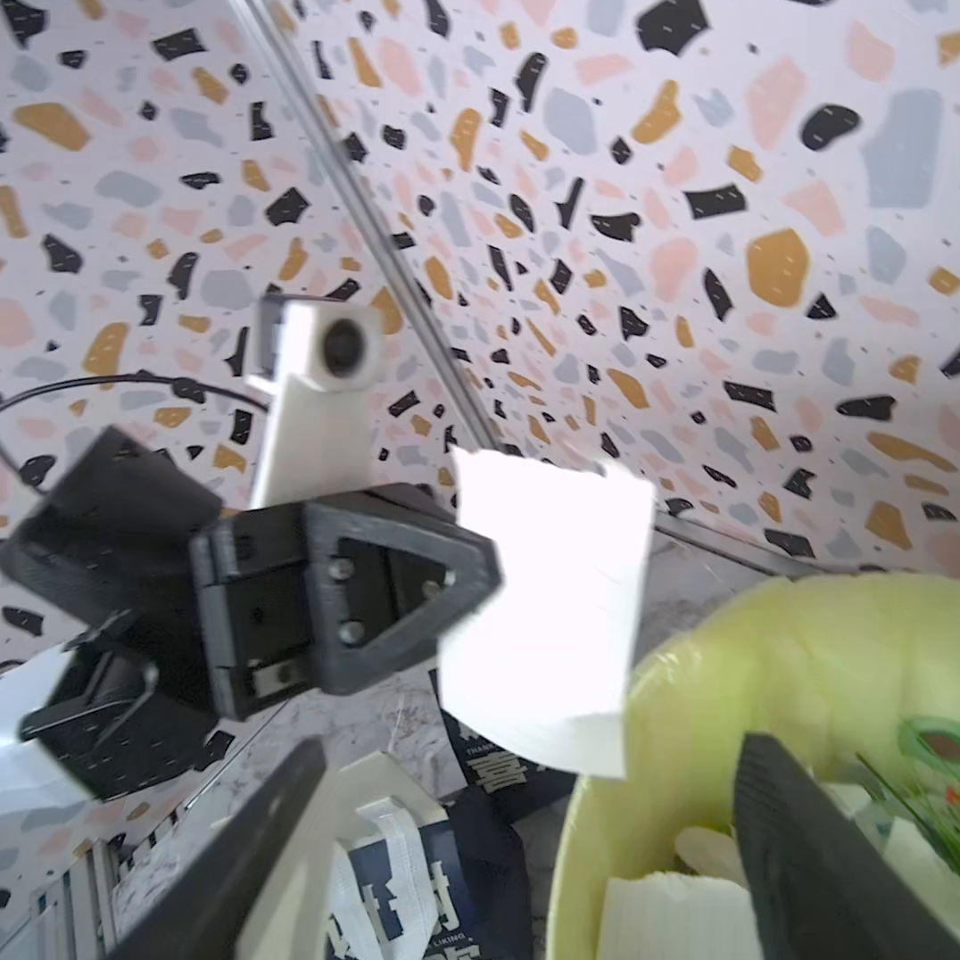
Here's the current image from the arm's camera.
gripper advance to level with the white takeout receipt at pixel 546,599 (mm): 68
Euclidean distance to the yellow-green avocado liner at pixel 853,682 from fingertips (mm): 282
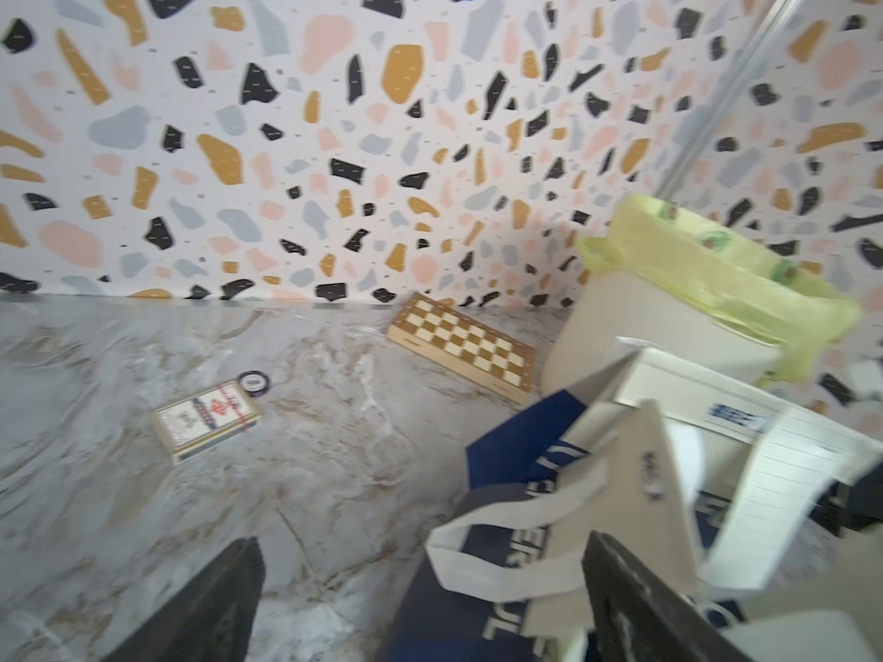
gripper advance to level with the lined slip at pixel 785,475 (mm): 121
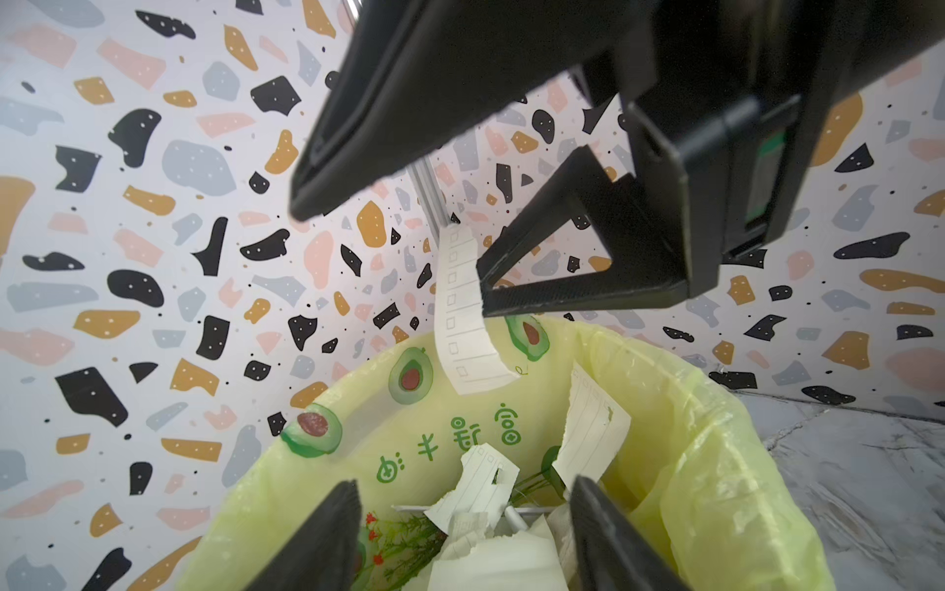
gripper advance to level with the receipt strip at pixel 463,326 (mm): 45
